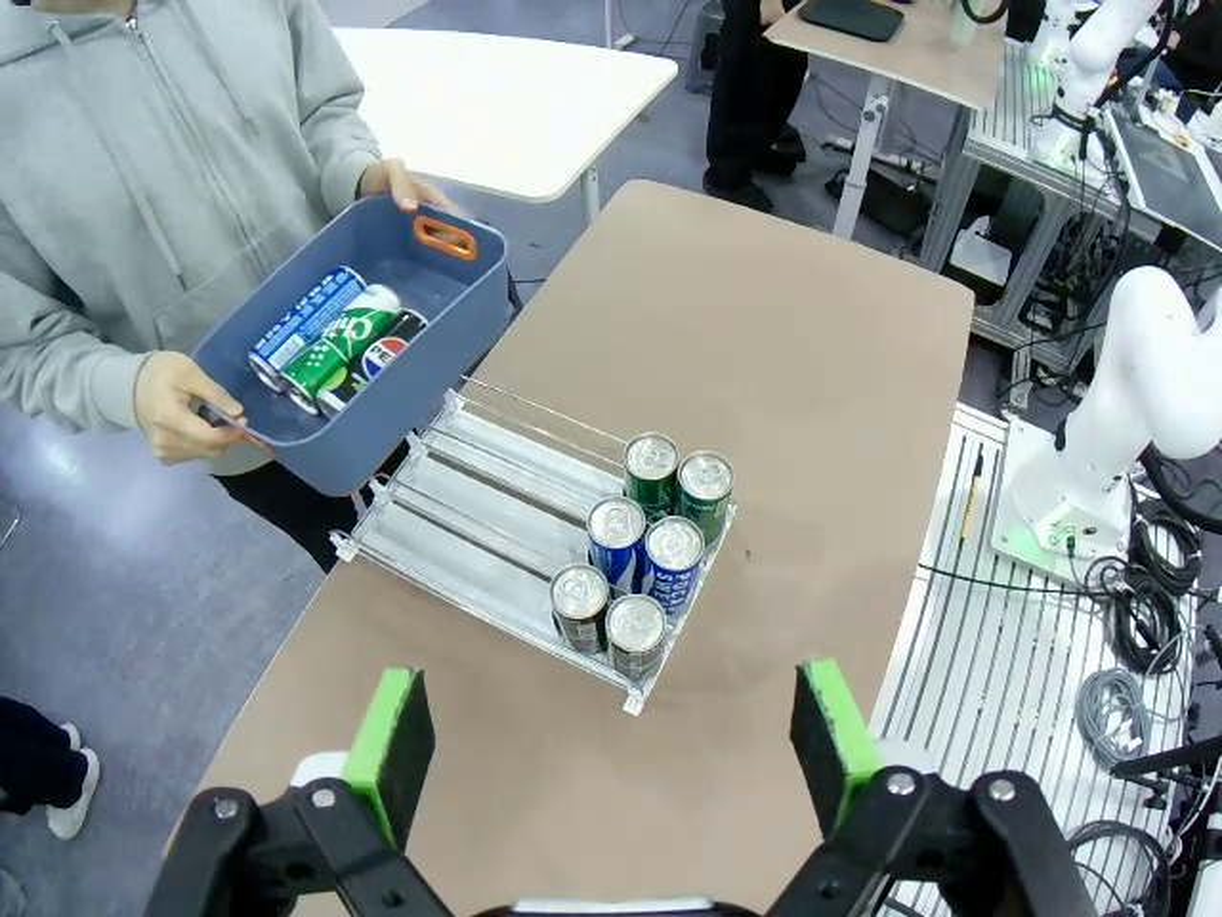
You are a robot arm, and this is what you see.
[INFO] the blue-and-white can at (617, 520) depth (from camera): 24 inches
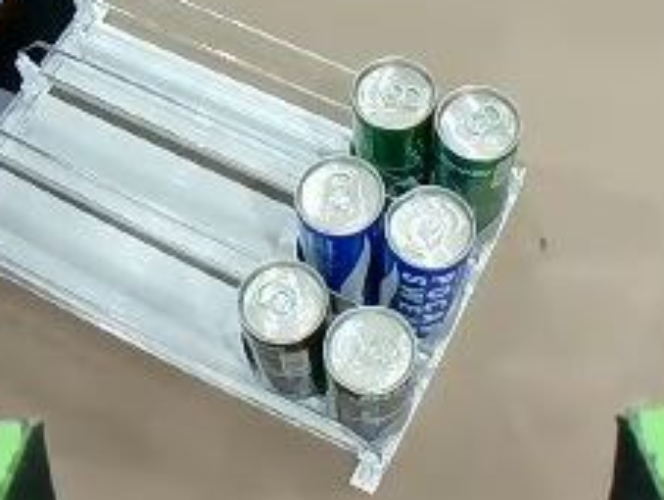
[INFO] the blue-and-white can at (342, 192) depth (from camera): 24 inches
